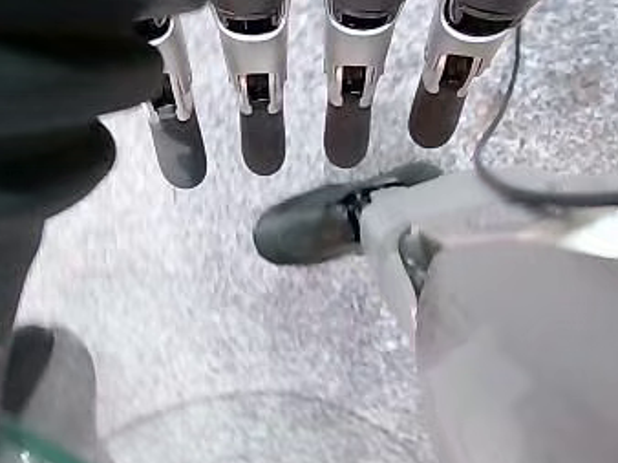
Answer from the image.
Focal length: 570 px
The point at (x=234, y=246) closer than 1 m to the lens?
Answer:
yes
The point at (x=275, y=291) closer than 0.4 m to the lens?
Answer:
no
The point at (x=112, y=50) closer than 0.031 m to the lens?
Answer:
no
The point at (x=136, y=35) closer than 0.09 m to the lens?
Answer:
yes
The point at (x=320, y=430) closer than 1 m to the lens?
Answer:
yes
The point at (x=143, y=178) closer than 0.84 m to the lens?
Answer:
yes
